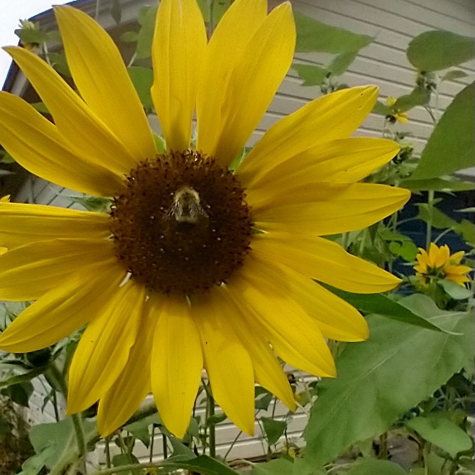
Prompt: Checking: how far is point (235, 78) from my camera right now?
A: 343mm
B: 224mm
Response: A

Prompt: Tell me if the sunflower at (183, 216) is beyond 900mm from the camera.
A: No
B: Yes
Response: A

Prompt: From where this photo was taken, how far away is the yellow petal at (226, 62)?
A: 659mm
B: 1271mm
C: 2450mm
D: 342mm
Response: D

